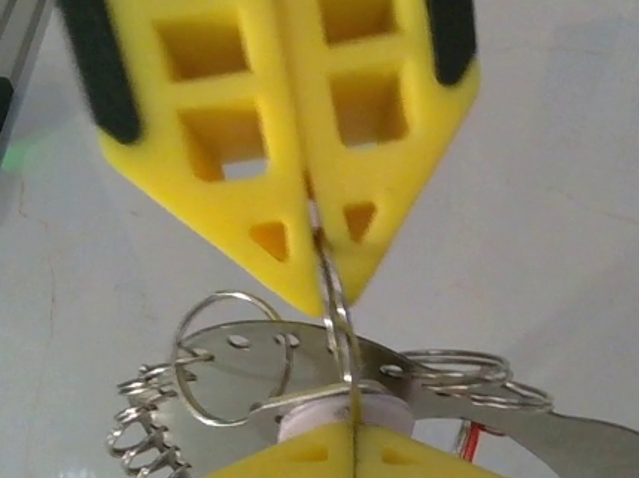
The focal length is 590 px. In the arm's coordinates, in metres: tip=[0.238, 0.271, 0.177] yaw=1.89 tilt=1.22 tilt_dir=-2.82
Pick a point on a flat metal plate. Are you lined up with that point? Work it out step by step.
Flat metal plate: pixel (598, 460)
Going straight down, the gripper lands: below the image
Error right in the image: about 0.053 m
Error up in the image: about 0.013 m
Image right, in the arm's axes = (cos(yaw), sin(yaw)) = (cos(1.89), sin(1.89)) = (-0.314, 0.949)
Image up, in the arm's axes = (-sin(yaw), cos(yaw)) = (-0.949, -0.314)
Move = error right * image right + error up * image up = 0.053 * (-0.314, 0.949) + 0.013 * (-0.949, -0.314) = (-0.029, 0.046) m
Target = tip + move = (0.238, 0.271) + (-0.029, 0.046) = (0.209, 0.317) m
Length of the move = sqrt((-0.029)^2 + 0.046^2) = 0.054 m
Lined up (within 0.02 m)? 0.054 >= 0.02, so no
